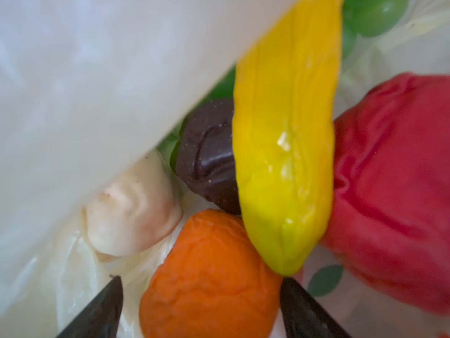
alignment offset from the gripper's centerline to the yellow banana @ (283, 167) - right: 0.024 metres; up: 0.062 metres
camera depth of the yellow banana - 0.059 metres
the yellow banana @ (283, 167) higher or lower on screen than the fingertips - higher
